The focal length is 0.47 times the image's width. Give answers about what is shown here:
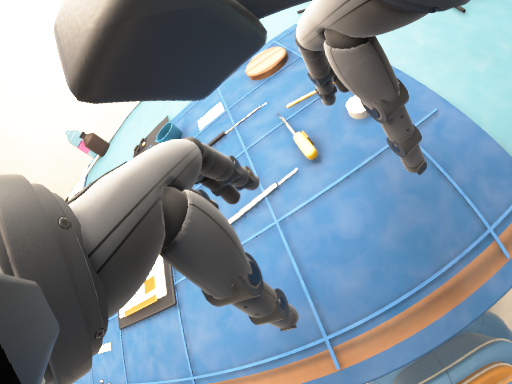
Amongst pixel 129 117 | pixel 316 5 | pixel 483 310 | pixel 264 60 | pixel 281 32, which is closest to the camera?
pixel 316 5

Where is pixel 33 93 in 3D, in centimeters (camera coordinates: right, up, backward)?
(-174.4, 77.2, -117.8)

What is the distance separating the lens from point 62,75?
1.213 meters

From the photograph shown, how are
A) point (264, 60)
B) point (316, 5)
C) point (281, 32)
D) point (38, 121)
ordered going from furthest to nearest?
point (38, 121), point (281, 32), point (264, 60), point (316, 5)

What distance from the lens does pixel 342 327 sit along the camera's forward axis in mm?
222

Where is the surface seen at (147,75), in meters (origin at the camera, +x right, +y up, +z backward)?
(-0.012, 0.013, -0.023)

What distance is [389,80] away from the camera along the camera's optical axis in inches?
4.11

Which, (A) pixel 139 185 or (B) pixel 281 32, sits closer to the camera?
(A) pixel 139 185

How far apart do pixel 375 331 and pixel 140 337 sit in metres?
0.425

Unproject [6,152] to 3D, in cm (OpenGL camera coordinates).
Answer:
(-235.2, 37.2, -134.6)

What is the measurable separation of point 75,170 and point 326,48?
2.448 metres

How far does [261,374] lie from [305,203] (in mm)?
236

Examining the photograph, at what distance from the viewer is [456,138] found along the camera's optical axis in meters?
0.230

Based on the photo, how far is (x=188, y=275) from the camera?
9.1 centimetres

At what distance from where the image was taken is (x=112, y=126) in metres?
1.679

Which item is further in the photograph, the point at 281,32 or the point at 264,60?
the point at 281,32

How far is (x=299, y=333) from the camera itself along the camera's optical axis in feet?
0.800

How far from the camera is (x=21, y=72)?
1.015 m

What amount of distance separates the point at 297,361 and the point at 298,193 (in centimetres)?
22.4

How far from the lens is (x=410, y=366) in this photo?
1.527 feet

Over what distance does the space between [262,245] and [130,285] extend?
0.278 meters

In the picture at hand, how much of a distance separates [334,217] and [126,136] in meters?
1.099

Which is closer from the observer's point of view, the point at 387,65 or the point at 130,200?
the point at 130,200
